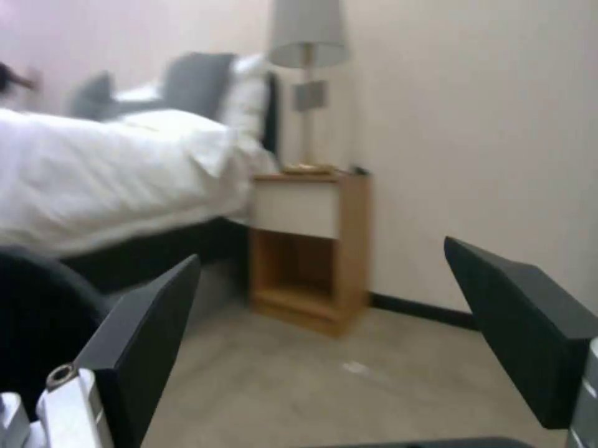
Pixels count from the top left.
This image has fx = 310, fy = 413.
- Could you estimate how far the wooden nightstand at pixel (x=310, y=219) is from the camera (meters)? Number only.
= 1.098
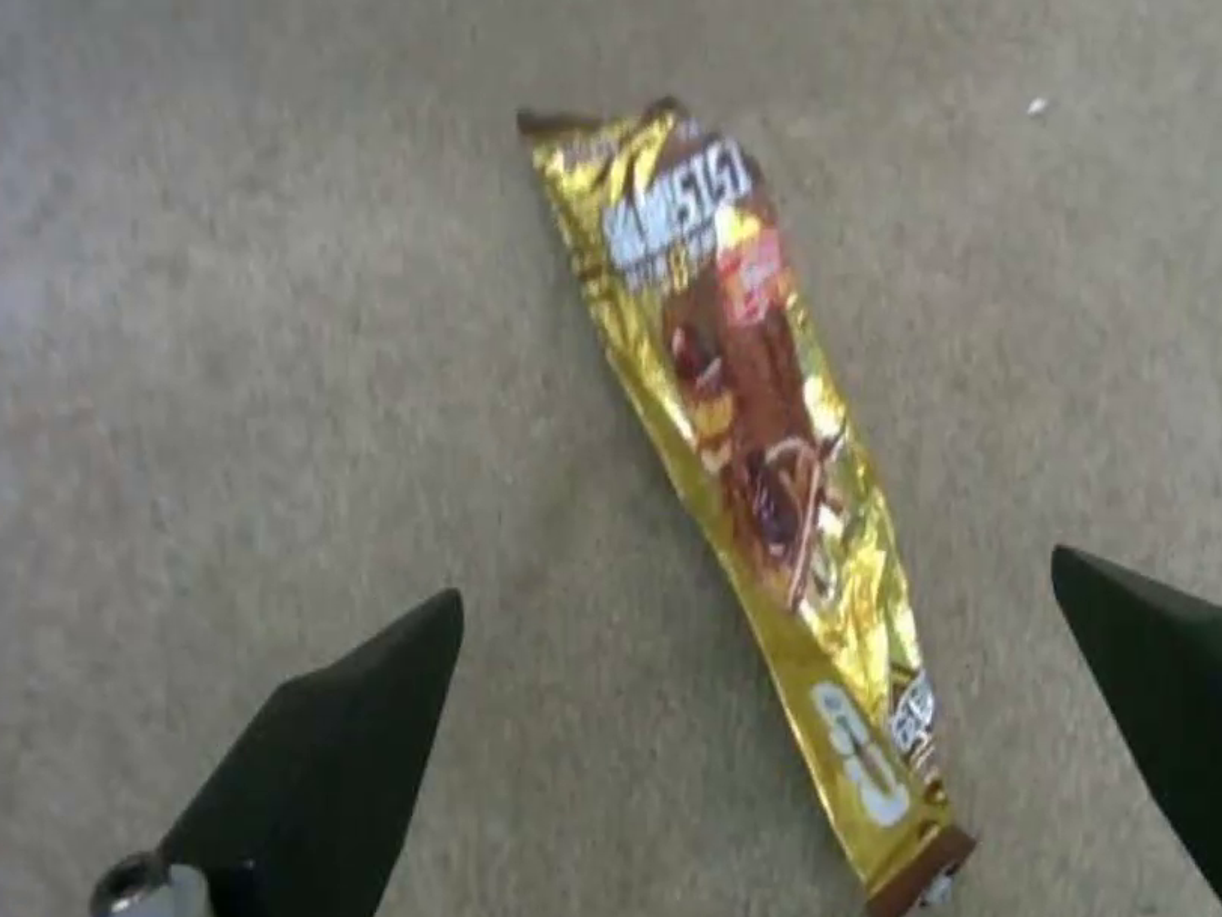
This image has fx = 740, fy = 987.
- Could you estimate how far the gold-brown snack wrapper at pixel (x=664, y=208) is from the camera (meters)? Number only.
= 0.246
